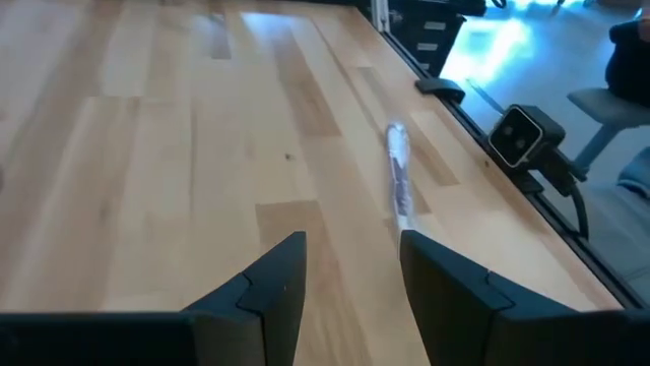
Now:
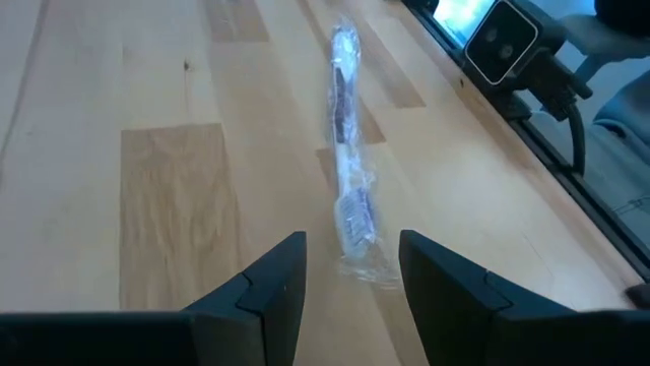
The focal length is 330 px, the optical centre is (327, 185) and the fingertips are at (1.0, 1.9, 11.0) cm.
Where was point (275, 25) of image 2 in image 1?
[344, 123]
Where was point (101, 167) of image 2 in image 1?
[247, 230]
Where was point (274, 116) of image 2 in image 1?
[352, 194]
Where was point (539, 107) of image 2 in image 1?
[549, 184]
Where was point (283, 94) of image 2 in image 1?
[356, 177]
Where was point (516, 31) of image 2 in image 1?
[526, 129]
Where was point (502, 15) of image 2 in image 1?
[515, 118]
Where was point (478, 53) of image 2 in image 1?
[499, 142]
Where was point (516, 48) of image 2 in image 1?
[527, 141]
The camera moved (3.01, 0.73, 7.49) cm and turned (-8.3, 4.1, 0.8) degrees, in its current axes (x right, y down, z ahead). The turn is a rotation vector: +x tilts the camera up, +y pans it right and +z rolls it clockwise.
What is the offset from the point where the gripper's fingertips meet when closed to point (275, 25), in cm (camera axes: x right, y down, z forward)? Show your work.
In image 1: (344, 123)
Lens distortion: small
With the camera's turn undone = (344, 123) rotated by (8.3, -4.1, -0.8) degrees = (319, 72)
Parallax in y = 72 - 25 = 47 px
Pixels from centre = 72 - 185 = -113 px
Depth = (focal length * move down - pixels from centre * move ahead) / parallax = (330 * 0.73 - (-113) * 7.49) / 47 = (240.9 - (-846.37)) / 47 = 1087.27 / 47 = 23.1 cm
Right of the camera = (x - centre x) * depth / focal length = (275 - 327) * 23.1 / 330 = -3.6 cm
Down from the camera = (y - centre y) * depth / focal length = (25 - 185) * 23.1 / 330 = -11.2 cm
Offset = (right, down, depth) - fingertips = (-3.6, -11.2, 23.1) - (1.0, 1.9, 11.0) = (-4.6, -13.1, 12.1) cm
Between the fingers? no
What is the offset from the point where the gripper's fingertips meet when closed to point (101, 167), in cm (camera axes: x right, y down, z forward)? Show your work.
In image 1: (247, 230)
Lens distortion: small
With the camera's turn undone = (247, 230) rotated by (8.3, -4.1, -0.8) degrees = (223, 184)
Parallax in x = 223 - 101 = 122 px
Pixels from centre = 223 - 327 = -104 px
Depth = (focal length * move right - pixels from centre * move ahead) / parallax = (330 * 3.01 - (-104) * 7.49) / 122 = (993.3 - (-778.96)) / 122 = 1772.26 / 122 = 14.5 cm
Right of the camera ~ -10.1 cm
Down from the camera ~ -0.8 cm
Offset = (right, down, depth) - fingertips = (-10.1, -0.8, 14.5) - (1.0, 1.9, 11.0) = (-11.1, -2.7, 3.5) cm
Between the fingers? no
